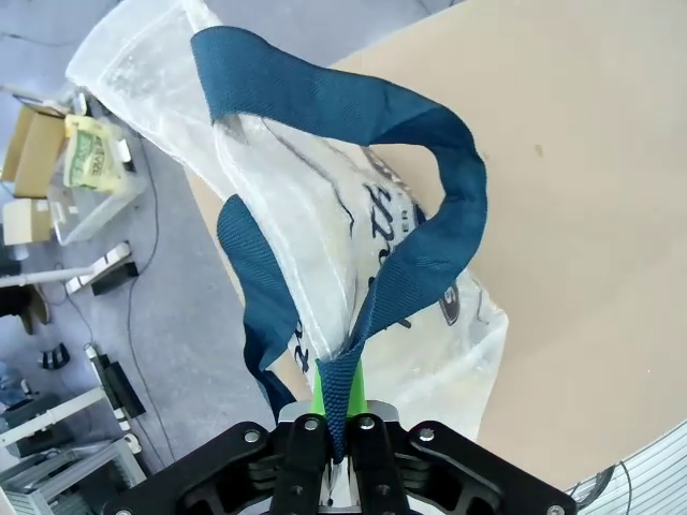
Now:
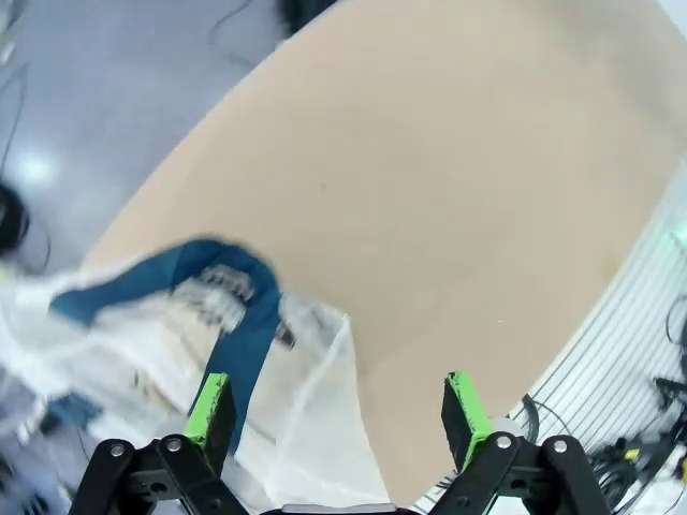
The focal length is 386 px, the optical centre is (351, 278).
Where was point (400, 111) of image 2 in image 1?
[636, 100]
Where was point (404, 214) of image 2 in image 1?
[610, 213]
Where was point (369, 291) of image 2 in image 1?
[545, 284]
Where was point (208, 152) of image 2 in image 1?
[412, 55]
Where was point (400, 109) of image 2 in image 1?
[636, 99]
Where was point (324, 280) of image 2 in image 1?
[502, 253]
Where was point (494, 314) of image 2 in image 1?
[648, 360]
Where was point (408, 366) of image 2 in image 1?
[547, 383]
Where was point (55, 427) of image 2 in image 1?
[108, 293]
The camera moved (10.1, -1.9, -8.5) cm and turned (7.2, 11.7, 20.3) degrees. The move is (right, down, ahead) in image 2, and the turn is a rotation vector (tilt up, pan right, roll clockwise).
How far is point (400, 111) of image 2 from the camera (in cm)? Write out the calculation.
Same point in image 1: (636, 100)
Lens distortion: too large to triangulate
Depth ≈ 48.8 cm
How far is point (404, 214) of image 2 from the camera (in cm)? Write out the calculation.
Same point in image 1: (610, 213)
Lens distortion: too large to triangulate
Depth ≈ 49.5 cm
